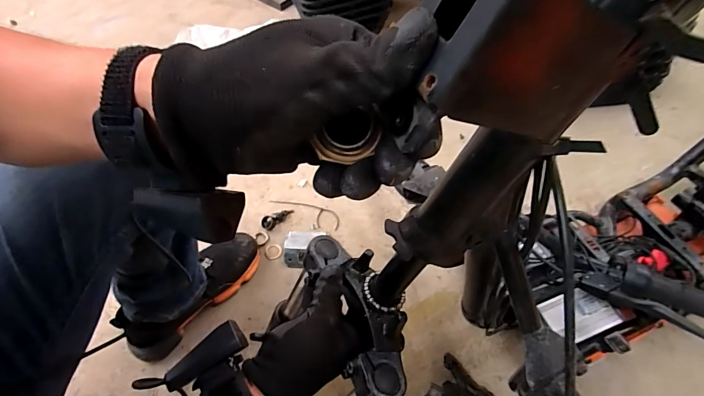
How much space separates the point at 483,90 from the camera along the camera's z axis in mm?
158

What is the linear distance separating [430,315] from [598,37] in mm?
591

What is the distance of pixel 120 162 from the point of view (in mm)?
193

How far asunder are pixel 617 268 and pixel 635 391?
9.17 inches

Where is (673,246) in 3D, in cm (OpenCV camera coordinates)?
(52.9, 7.9, 60.9)

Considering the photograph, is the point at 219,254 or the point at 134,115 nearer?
the point at 134,115

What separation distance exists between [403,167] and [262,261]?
0.625 metres

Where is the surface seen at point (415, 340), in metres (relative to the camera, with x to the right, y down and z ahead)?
(0.113, 0.252, 0.654)

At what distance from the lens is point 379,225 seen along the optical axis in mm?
799

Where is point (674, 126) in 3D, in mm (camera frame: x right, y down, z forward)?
(810, -180, 929)

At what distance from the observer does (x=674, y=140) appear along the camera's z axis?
91.5 centimetres

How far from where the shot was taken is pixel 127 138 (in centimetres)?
18.3

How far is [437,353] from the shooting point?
2.109 feet

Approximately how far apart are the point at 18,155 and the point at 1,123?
3.2 centimetres

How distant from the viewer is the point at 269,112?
0.159m

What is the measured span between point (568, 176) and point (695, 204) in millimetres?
244

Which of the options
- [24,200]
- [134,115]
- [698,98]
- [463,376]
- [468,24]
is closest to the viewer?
[468,24]

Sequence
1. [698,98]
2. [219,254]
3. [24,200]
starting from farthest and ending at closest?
1. [698,98]
2. [219,254]
3. [24,200]

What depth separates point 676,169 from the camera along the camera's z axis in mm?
701

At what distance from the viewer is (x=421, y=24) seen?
0.493 feet

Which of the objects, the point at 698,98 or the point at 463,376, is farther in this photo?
the point at 698,98

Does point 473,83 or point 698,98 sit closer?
point 473,83

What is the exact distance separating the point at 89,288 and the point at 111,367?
394 mm
